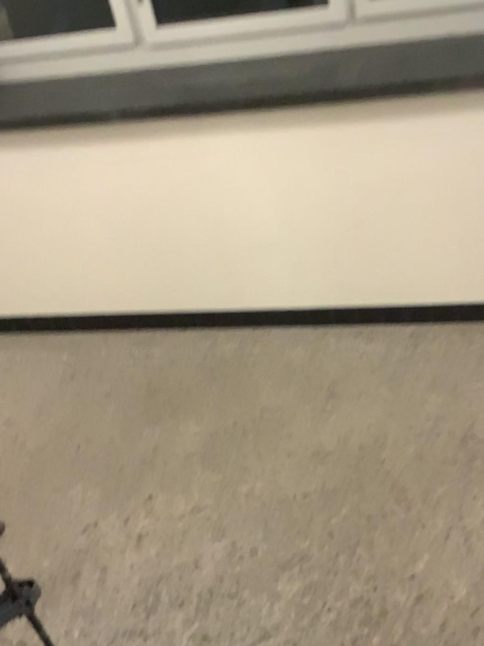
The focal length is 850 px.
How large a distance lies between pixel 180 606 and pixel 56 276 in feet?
5.40

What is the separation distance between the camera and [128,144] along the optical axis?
10.4 feet

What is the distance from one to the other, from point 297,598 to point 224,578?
9.5 inches

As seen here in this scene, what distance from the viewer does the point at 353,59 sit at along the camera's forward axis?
3.03 metres

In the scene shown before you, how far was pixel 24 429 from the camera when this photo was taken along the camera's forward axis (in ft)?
10.9

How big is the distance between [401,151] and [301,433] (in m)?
1.05

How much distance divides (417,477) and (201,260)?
1.26 metres

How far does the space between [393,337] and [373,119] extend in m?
0.88

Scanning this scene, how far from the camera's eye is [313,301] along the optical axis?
337cm

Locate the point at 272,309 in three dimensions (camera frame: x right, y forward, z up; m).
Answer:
(0.13, 3.45, 0.06)

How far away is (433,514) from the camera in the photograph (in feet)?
8.44

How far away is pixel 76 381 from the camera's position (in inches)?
139

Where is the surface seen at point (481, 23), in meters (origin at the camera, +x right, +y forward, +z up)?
(0.83, 2.93, 1.04)

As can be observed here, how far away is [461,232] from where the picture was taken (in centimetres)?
306

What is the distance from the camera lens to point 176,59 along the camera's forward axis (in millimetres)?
3232

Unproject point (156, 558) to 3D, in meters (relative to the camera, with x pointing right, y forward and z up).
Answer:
(-0.27, 2.66, -0.74)

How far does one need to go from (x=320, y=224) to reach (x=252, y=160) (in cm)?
35

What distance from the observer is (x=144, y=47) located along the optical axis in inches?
129
